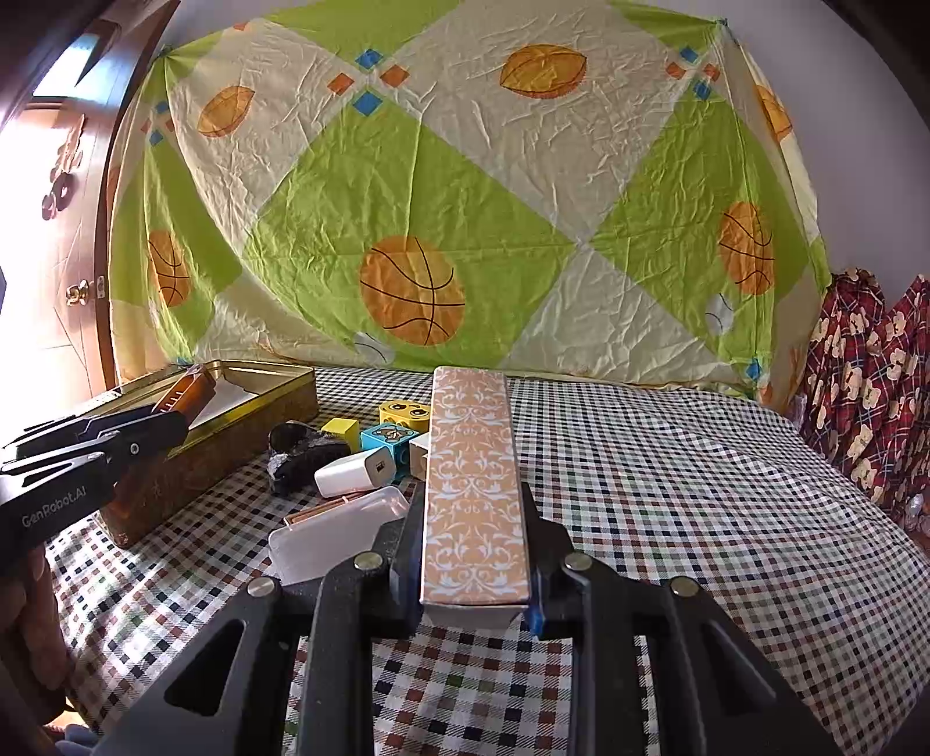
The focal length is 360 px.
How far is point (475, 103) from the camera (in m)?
0.39
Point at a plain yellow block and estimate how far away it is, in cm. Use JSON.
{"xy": [341, 429], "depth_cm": 28.6}
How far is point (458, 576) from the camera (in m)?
0.07
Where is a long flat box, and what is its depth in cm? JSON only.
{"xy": [472, 466], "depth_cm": 9.5}
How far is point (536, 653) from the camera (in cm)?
13.2
